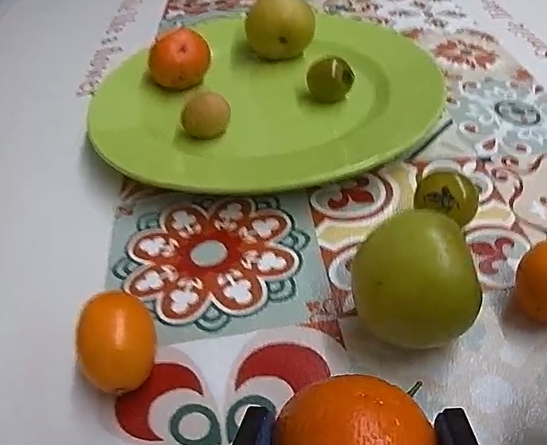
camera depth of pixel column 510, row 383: 6.5 in
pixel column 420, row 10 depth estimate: 17.2 in
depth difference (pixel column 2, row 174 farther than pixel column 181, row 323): 3.8 in
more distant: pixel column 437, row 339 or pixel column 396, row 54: pixel column 396, row 54
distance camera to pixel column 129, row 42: 16.6 in
